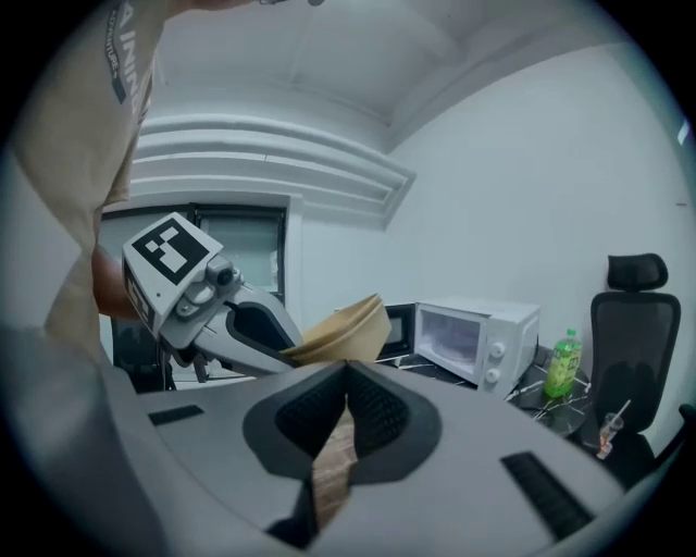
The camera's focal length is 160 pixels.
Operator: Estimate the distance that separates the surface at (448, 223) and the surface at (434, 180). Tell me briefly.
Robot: It comes to 0.407 m.
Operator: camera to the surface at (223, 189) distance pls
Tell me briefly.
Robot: Roughly 1.024 m.
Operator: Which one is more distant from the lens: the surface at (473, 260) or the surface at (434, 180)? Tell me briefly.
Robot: That would be the surface at (434, 180).
